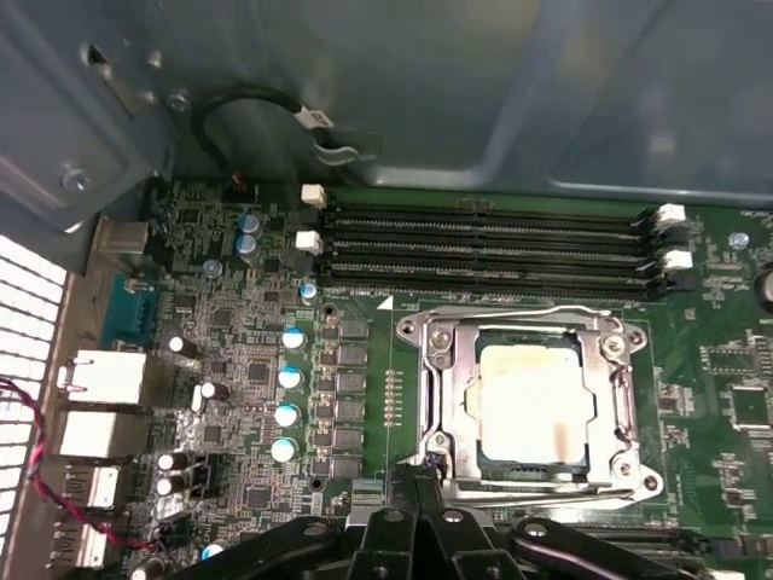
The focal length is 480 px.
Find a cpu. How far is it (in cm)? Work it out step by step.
Pixel: (533, 404)
Endpoints: (468, 404), (593, 404)
Apparent span = 593 - 468 = 125 px
Physical span ≈ 4.8 cm
Distance = focal length × physical span / apparent span = 480 × 4.8 / 125 = 18.4 cm
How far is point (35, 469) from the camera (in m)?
0.131
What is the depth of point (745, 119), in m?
0.162
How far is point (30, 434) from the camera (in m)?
0.145
